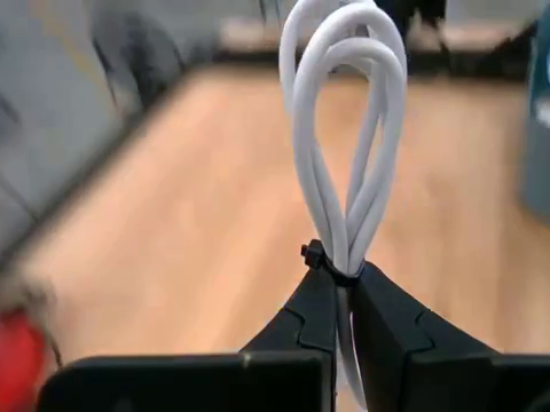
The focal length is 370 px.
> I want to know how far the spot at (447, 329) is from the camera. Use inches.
2.5
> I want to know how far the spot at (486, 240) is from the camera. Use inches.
14.1
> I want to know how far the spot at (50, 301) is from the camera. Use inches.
17.2
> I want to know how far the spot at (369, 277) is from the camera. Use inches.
3.6
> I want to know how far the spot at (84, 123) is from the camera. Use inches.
95.1
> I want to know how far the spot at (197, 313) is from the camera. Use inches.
15.1
